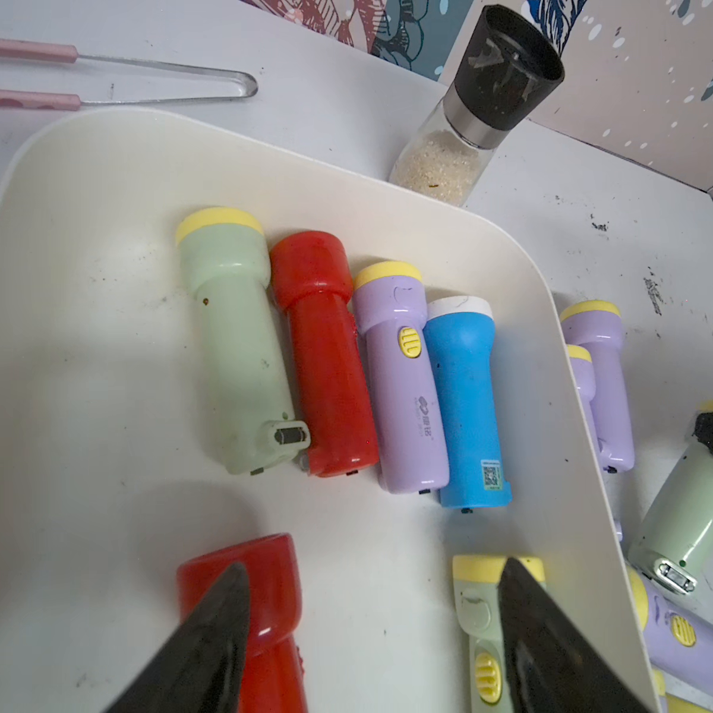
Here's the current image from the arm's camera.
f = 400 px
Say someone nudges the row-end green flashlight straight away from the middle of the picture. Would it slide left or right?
left

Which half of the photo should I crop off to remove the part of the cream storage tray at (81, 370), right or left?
left

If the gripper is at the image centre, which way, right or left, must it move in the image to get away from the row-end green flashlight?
right

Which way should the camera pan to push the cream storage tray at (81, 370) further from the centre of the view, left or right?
right

